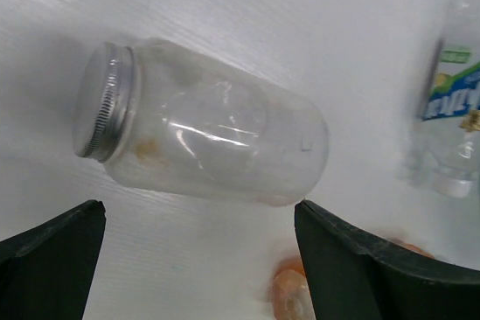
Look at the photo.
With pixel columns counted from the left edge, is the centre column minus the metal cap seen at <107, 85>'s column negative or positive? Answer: Positive.
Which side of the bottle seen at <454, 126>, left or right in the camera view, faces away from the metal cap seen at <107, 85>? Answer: Right.
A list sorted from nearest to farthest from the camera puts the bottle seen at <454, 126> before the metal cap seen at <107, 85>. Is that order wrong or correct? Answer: Wrong.
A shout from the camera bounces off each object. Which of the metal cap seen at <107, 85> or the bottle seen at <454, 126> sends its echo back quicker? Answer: The metal cap.
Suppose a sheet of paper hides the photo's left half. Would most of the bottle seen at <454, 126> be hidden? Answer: No.
